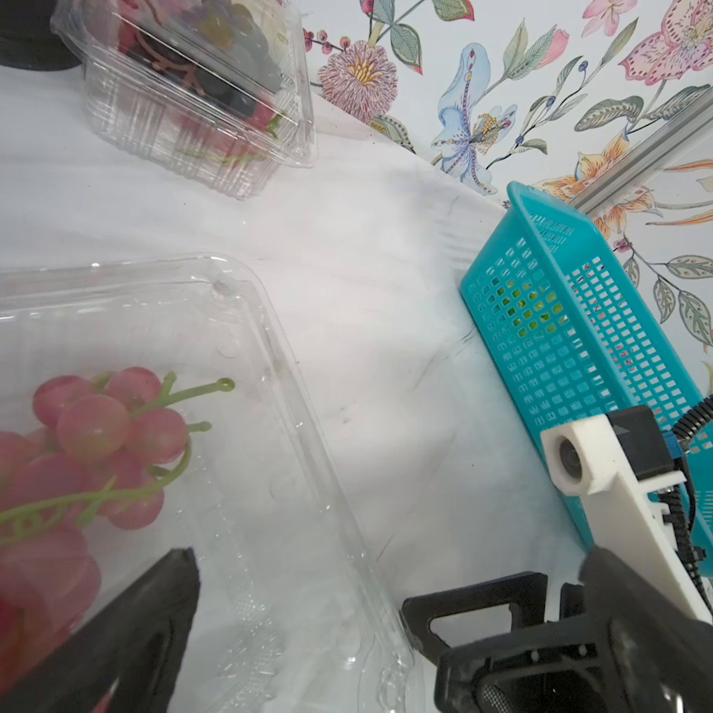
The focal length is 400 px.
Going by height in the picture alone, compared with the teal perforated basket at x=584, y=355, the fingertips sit lower.
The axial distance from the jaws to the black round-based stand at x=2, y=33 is 18.5 cm.
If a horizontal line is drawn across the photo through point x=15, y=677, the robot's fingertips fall above it.
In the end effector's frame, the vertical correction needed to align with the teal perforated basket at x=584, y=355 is 6.2 cm down.
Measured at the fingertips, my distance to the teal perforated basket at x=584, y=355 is 27.7 cm.
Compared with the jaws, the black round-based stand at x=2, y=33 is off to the left.
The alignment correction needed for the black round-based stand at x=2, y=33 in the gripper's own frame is 19.7 cm to the left and 13.0 cm up.
